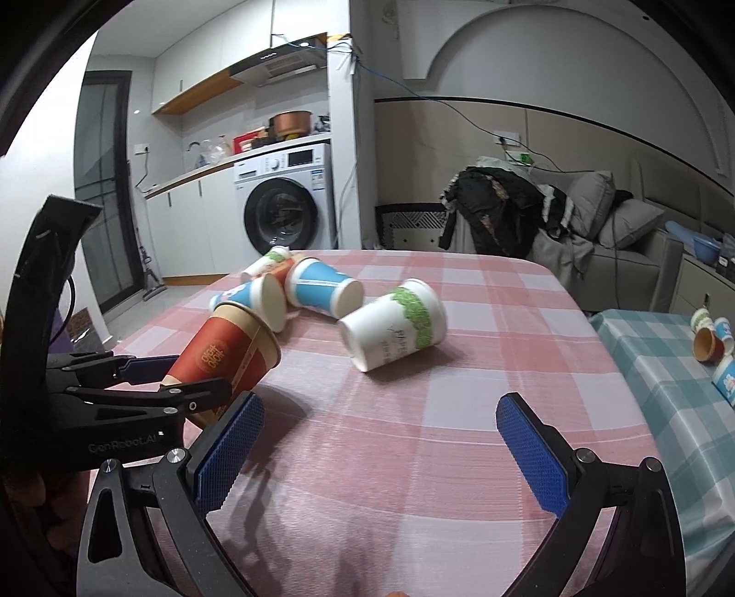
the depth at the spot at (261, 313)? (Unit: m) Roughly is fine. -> Estimated at 0.30 m.
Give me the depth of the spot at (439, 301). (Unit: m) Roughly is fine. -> 0.25 m, roughly.
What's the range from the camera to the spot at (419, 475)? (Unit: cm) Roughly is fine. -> 16 cm or so.
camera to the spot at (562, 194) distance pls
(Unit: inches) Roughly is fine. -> Depth: 45 in.
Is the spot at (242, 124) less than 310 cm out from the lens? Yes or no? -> Yes
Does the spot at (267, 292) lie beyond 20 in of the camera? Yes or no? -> No
